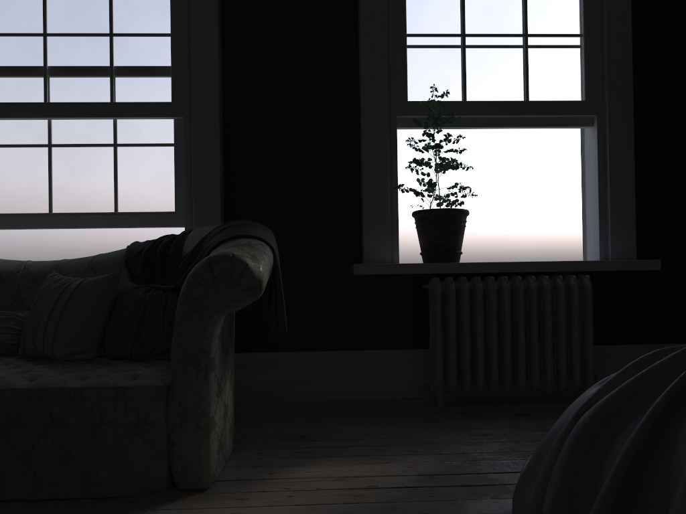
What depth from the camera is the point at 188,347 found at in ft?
7.68

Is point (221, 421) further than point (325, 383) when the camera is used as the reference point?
No

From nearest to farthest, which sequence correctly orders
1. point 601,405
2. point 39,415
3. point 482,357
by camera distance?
point 601,405 < point 39,415 < point 482,357

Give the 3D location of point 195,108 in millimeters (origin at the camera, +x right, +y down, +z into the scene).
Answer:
(-965, -1051, 3879)

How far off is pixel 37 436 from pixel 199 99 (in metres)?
2.37

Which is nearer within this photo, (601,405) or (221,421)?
(601,405)

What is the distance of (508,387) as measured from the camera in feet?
12.2

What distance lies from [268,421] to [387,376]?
0.96 m

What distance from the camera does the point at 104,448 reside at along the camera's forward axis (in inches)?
91.2

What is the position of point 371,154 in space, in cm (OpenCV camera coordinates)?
(19, -75, 393)

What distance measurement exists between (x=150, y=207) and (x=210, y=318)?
189 centimetres

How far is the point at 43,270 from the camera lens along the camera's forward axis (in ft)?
11.0

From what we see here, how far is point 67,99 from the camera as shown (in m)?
3.90

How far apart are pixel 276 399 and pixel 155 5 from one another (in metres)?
2.74

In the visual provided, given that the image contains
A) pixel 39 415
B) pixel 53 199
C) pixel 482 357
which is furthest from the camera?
pixel 53 199

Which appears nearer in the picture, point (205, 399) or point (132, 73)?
point (205, 399)

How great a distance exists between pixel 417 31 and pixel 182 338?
275 centimetres

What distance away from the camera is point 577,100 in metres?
4.05

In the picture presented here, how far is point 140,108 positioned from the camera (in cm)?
389

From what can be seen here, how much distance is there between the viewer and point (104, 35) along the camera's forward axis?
12.8 ft

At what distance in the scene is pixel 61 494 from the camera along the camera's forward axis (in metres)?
2.27

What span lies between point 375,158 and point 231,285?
6.19 feet

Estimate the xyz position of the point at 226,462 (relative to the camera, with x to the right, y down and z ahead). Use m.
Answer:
(-0.52, 0.87, 2.66)
